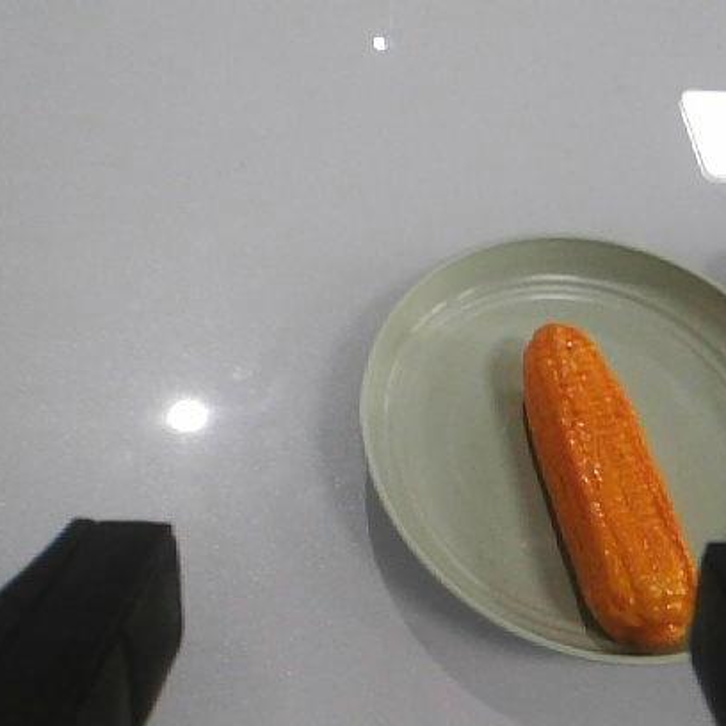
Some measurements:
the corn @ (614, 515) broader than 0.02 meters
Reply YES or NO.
YES
